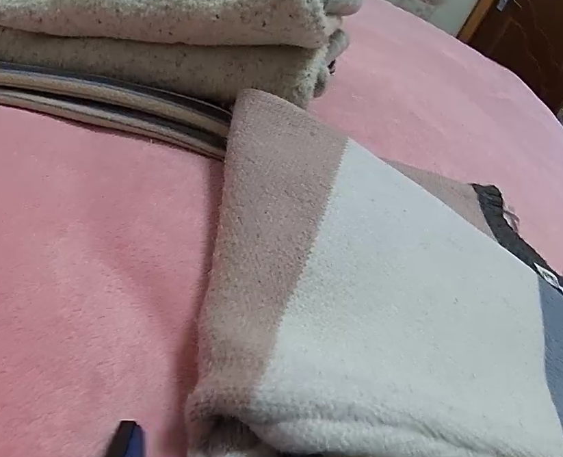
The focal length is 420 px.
Input: Tell me the distance between the camera and point (22, 451). Report lengths in m.
Output: 0.085 m
Input: Of the knit sweater located at (401, 328) and point (172, 18), which has the smaller depth?
Output: the knit sweater located at (401, 328)
Input: Depth reading at point (24, 29)? Report lengths in m.
Output: 0.192 m
Input: Tell me the distance between the camera and point (135, 412). Report lengths in m.
Output: 0.108 m
Input: Please report the distance between the lens and point (113, 379). Report lengths in m.
Output: 0.113 m
Input: Guess how far point (310, 174) is from the lens. Report lengths in m.
Output: 0.176 m
Input: What is the depth value of point (135, 453)? Report lengths in m.
Output: 0.091 m
Input: The knit sweater located at (401, 328) is how far from point (24, 29)? Report lengths in m.
Output: 0.245 m
